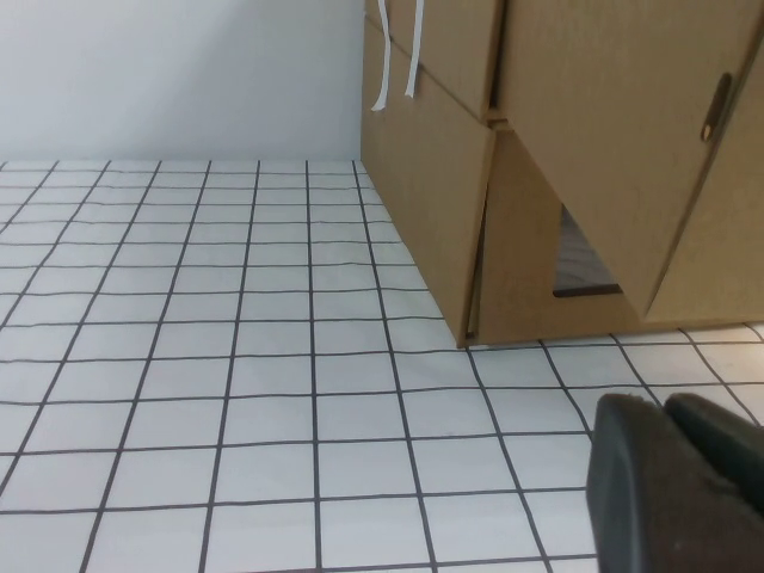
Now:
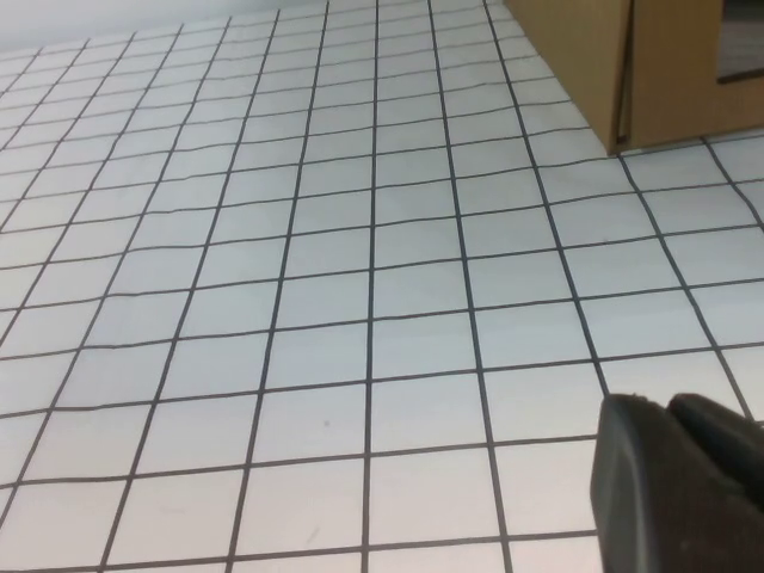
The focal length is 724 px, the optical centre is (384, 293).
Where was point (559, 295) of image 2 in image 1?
[403, 489]
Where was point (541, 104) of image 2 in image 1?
[401, 290]
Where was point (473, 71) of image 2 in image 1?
[342, 249]
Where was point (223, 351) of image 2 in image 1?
[42, 531]
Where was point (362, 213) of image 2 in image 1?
[217, 382]
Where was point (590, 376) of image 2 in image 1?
out of view
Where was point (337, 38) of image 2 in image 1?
[214, 198]
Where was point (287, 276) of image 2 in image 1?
[126, 447]
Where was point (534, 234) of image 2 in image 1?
[385, 421]
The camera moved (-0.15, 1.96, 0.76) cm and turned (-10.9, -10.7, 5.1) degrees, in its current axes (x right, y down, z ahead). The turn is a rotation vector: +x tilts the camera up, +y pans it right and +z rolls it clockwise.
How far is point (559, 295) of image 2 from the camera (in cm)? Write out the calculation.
Match in image 1: (403, 489)
Lens distortion: small
Corrected for the turn = (403, 489) rotated by (10.9, 10.7, -5.1) degrees = (549, 341)
Shift in y = 341 − 295 = 46 px
Pixels from centre = 341 − 293 = 48 px
Depth = (focal length × move down − pixels from centre × move ahead) ÷ shift = (724 × 1.96 − 48 × 0.76) ÷ 46 = (1419.04 − 36.48) ÷ 46 = 1382.56 ÷ 46 = 30.1 cm
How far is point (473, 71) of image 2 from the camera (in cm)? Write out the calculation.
Match in image 1: (342, 249)
Lens distortion: small
Corrected for the turn = (342, 249) rotated by (10.9, 10.7, -5.1) degrees = (469, 104)
Shift in y = 104 − 71 = 33 px
Pixels from centre = 104 − 293 = -189 px
Depth = (focal length × move down − pixels from centre × move ahead) ÷ shift = (724 × 1.96 − (-189) × 0.76) ÷ 33 = (1419.04 − (-143.64)) ÷ 33 = 1562.68 ÷ 33 = 47.4 cm
